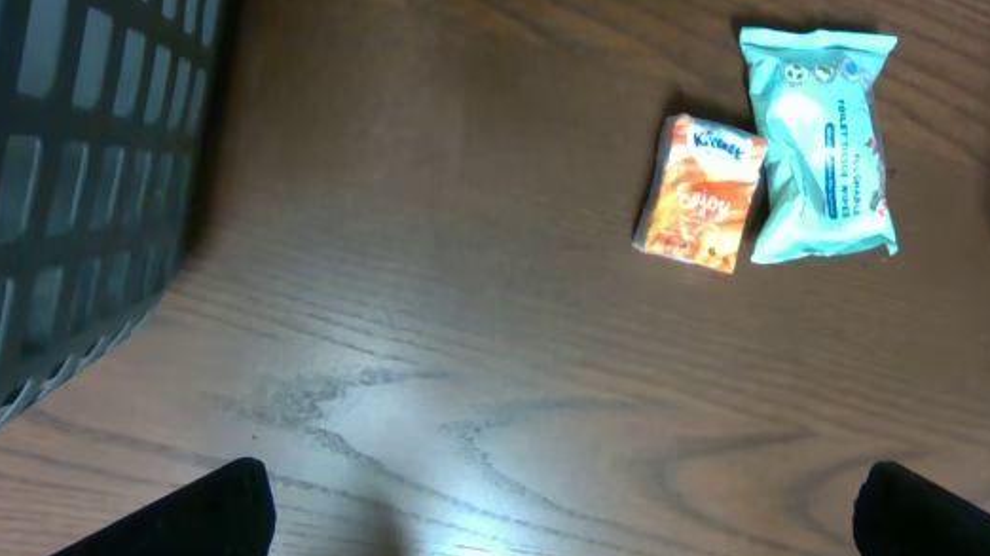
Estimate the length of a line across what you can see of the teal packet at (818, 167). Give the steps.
Physical size ≈ 11.8 cm
Opposite edges: (818, 31), (818, 255)
Size in pixels = 255 - 31 = 224 px
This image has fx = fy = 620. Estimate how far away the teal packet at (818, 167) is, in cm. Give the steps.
Depth = focal length * physical size / size in pixels = 620 * 11.8 / 224 = 32.7 cm
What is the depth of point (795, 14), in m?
0.34
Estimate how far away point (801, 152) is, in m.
0.31
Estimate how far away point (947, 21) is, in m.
0.35
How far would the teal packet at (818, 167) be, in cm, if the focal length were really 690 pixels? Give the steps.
Depth = focal length * physical size / size in pixels = 690 * 11.8 / 224 = 36.3 cm
